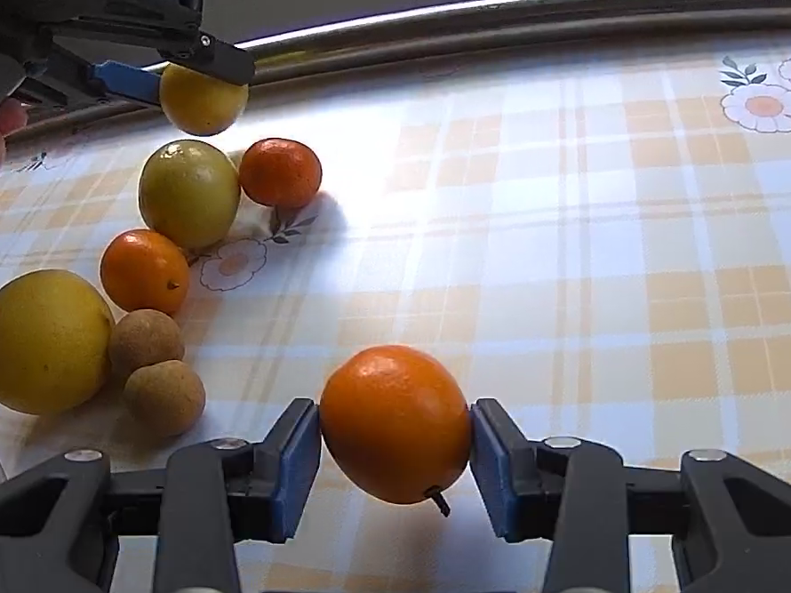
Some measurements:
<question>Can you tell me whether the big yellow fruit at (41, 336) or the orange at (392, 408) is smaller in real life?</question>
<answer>orange</answer>
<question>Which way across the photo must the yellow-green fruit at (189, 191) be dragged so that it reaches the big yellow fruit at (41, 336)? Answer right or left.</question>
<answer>left</answer>
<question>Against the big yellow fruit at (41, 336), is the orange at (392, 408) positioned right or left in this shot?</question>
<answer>right</answer>
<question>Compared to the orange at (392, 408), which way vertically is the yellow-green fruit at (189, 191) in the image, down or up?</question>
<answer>up</answer>
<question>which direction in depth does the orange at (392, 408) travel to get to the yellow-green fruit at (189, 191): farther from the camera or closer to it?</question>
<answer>farther</answer>
